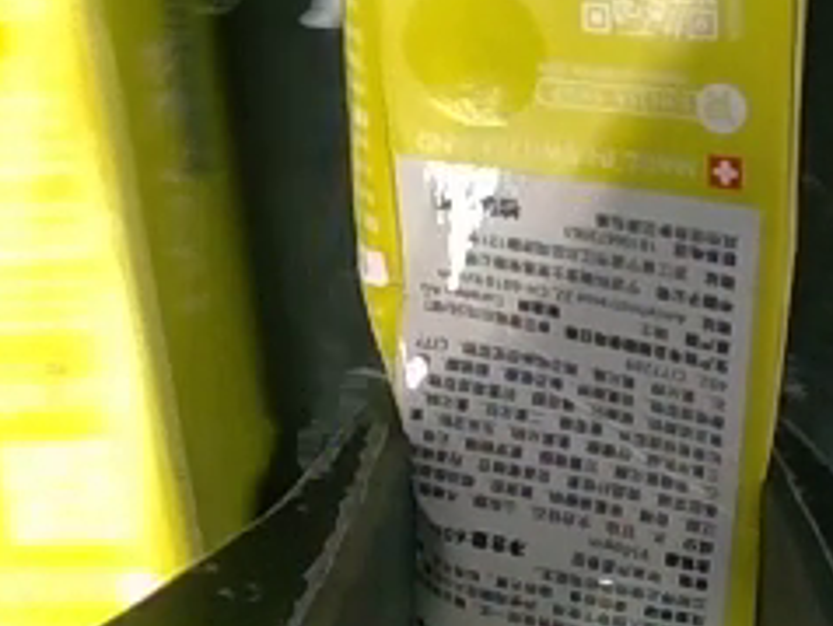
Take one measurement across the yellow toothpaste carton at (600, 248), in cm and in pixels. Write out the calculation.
True size ~ 3.9 cm
Edge pixels: (362, 248), (789, 248)
Size in the image = 789 - 362 = 427 px
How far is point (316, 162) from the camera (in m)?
0.156
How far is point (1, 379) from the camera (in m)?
0.131
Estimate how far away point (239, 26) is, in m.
0.152
